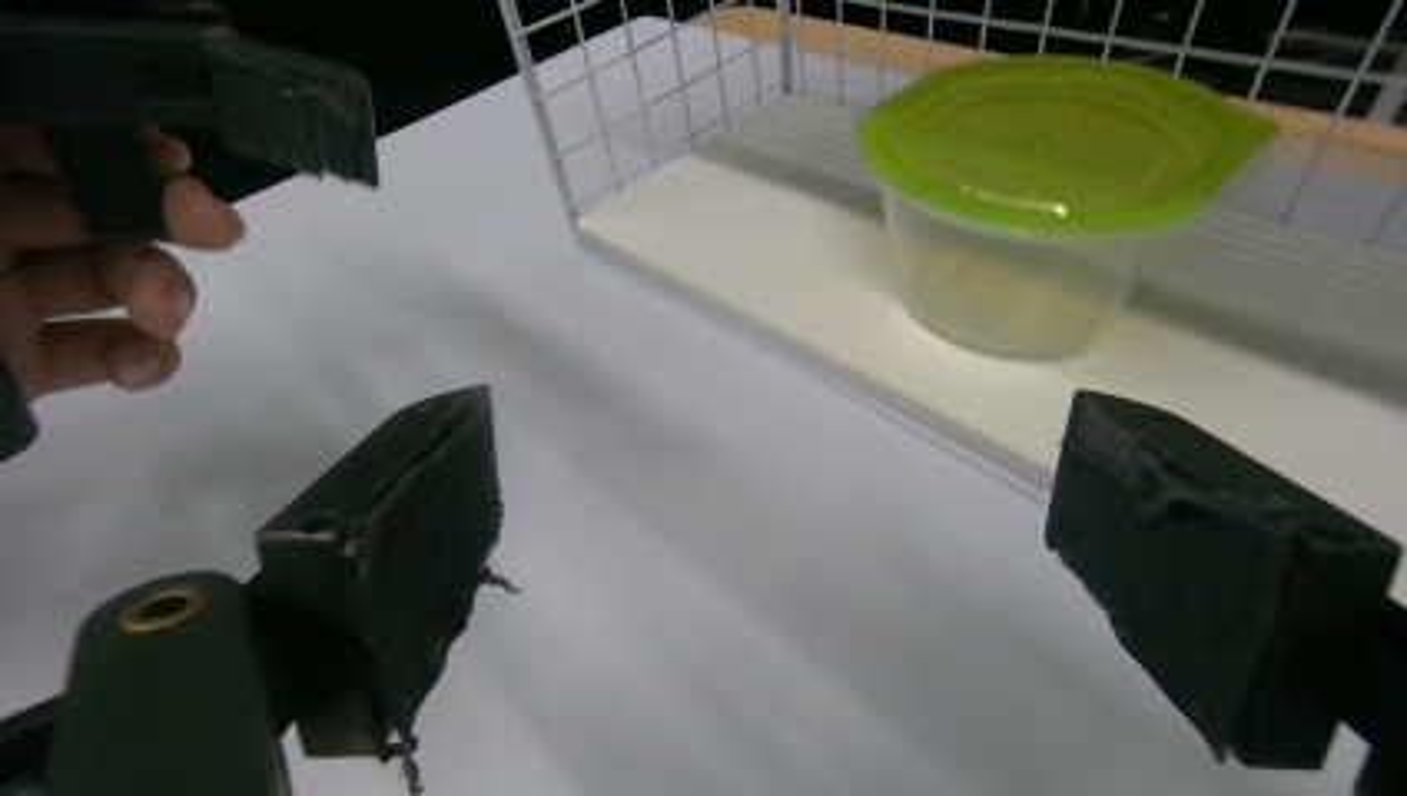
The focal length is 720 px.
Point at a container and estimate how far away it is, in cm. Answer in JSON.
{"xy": [1046, 157], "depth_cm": 22.1}
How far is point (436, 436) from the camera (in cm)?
7.9
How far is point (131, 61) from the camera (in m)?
0.15
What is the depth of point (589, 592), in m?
0.21
